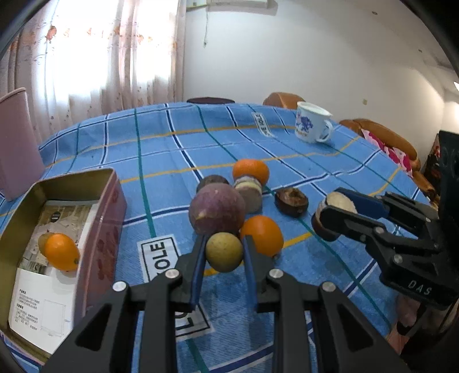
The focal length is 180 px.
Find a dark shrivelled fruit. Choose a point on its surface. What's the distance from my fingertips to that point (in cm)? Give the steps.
Where the fingertips would meet: pixel (224, 241), depth ≈ 13.1 cm
Dark shrivelled fruit: pixel (291, 201), depth ≈ 18.7 cm
Ahead = object depth - fingertip depth = 18.7 - 13.1 = 5.6 cm
Right of the fingertips ≈ 7.5 cm
Down from the fingertips ≈ -2.8 cm
Straight-line distance = sqrt(ahead^2 + right^2 + down^2) = sqrt(5.6^2 + 7.5^2 + (-2.8)^2) = 9.8 cm
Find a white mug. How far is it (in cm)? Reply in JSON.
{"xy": [311, 122], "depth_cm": 38.5}
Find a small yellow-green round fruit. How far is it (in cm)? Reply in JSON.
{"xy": [224, 252], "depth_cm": 10.6}
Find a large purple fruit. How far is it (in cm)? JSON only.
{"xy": [217, 209], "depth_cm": 13.3}
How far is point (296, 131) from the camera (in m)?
0.439
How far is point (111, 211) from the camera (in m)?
0.139
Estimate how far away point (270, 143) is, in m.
0.368
